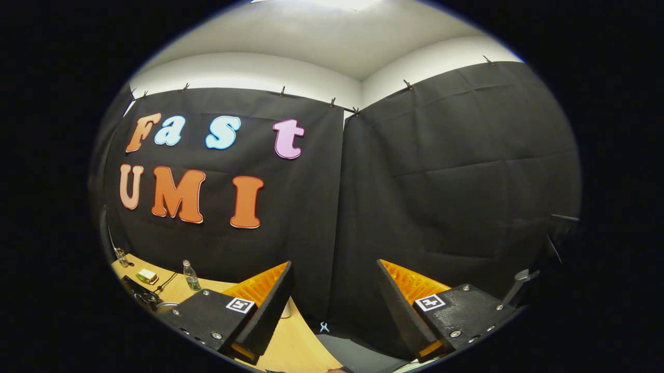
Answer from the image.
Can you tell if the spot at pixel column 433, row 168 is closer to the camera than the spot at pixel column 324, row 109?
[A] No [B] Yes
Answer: [B] Yes
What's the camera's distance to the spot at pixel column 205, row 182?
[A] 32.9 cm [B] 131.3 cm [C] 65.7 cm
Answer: [C] 65.7 cm
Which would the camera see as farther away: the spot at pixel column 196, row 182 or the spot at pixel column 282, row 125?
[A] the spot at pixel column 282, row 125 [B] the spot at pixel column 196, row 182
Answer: [A] the spot at pixel column 282, row 125
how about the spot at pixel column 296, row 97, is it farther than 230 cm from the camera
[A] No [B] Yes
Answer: [A] No
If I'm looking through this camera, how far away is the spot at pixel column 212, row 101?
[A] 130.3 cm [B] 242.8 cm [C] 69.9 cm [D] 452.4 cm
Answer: [C] 69.9 cm
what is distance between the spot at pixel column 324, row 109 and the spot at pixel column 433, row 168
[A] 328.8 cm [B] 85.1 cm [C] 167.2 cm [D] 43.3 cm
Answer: [B] 85.1 cm
